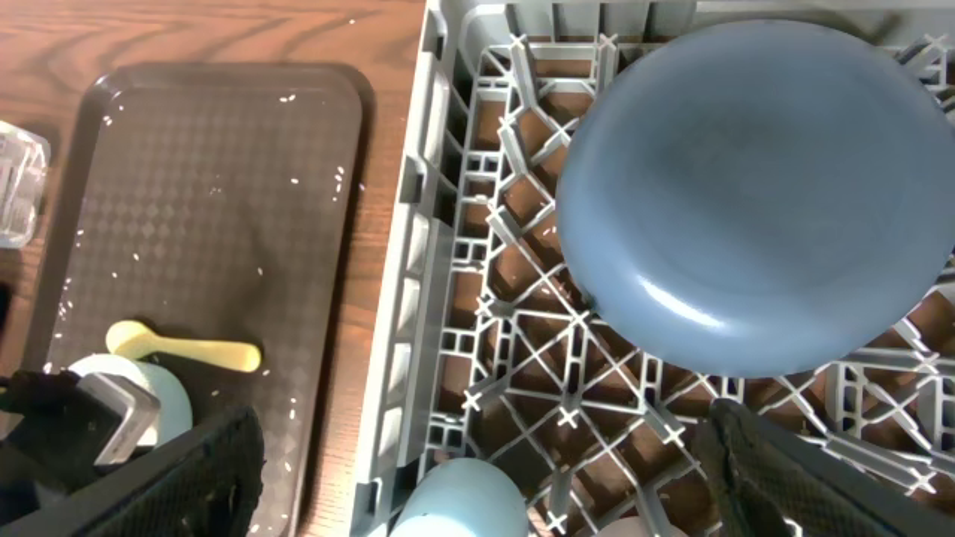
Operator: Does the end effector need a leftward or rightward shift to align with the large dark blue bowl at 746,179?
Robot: Right.
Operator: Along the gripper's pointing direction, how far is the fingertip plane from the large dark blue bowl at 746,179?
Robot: Approximately 157 millimetres.
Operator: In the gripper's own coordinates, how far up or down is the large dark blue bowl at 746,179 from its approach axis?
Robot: Up: 13 millimetres.
